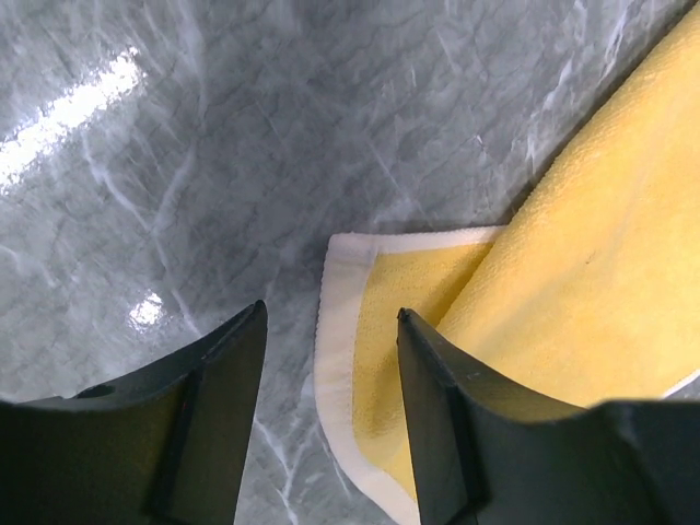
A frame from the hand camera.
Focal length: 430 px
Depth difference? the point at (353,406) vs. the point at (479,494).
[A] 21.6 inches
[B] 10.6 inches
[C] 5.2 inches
[C]

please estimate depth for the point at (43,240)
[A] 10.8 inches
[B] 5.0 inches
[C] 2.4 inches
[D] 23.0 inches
[B]

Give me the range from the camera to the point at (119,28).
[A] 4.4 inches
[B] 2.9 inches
[A]

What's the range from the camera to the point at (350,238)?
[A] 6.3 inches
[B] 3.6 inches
[A]

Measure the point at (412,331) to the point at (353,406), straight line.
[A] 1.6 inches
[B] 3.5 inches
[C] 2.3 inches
[B]

